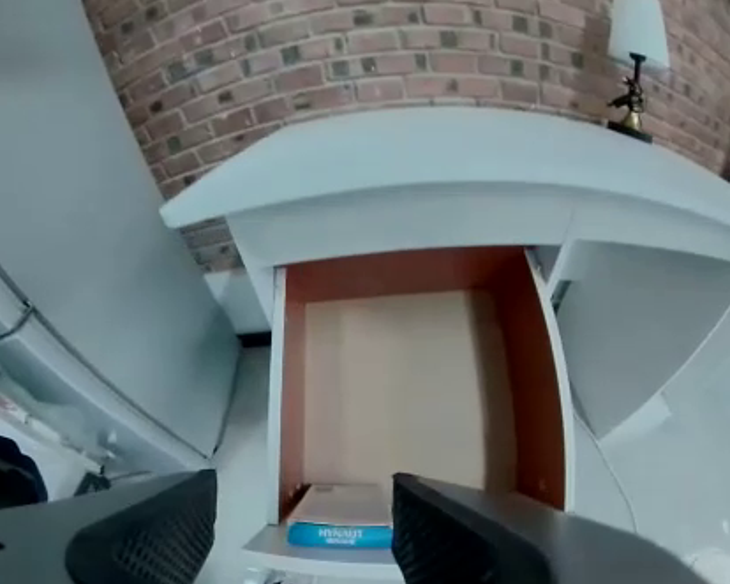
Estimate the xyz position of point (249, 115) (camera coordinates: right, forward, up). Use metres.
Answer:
(-0.266, 0.586, 0.459)

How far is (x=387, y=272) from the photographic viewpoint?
35.2 cm

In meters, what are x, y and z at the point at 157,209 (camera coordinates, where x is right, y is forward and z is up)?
(-0.536, 0.574, 0.246)

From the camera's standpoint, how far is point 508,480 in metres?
0.285

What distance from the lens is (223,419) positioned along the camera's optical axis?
71.5cm

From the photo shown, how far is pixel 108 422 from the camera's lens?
339 mm

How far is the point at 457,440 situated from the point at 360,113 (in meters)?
0.691

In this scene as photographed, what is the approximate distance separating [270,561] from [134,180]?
776 mm

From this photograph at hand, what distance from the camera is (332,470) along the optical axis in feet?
0.960

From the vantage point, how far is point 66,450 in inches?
17.48

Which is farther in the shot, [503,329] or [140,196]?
[140,196]

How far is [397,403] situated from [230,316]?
30.43 inches

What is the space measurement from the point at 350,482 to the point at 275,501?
122 millimetres

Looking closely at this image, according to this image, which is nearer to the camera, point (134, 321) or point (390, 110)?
point (134, 321)

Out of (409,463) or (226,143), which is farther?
(226,143)

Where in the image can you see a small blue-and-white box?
[342,516]

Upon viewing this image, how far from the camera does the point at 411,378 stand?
346 millimetres

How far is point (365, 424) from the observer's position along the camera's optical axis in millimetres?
320

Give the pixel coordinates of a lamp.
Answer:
(635, 44)
